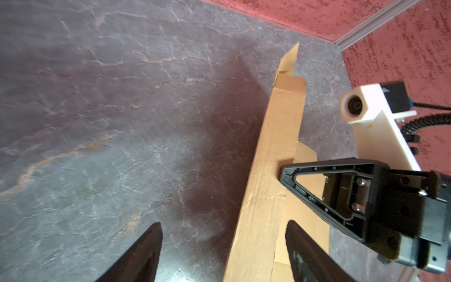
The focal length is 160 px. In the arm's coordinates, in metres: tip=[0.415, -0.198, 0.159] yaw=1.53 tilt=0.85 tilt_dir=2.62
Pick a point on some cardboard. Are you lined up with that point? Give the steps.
Cardboard: pixel (257, 260)
Spot straight below the gripper: (172, 206)
Offset right in the picture: about 0.059 m
Offset up in the picture: about -0.038 m
Picture right, in the arm's axes = (cos(yaw), sin(yaw)) = (cos(1.53), sin(1.53)) = (0.041, 0.999)
Picture up, in the arm's axes = (-sin(yaw), cos(yaw)) = (-0.999, 0.041)
Move = offset right * picture right + offset up * picture up = 0.059 * (0.041, 0.999) + (-0.038) * (-0.999, 0.041) = (0.040, 0.057) m
New position = tip + move = (0.415, -0.198) + (0.040, 0.057) = (0.455, -0.141) m
Length of the move = sqrt(0.040^2 + 0.057^2) = 0.070 m
Lined up (within 0.02 m)? 0.070 >= 0.02, so no
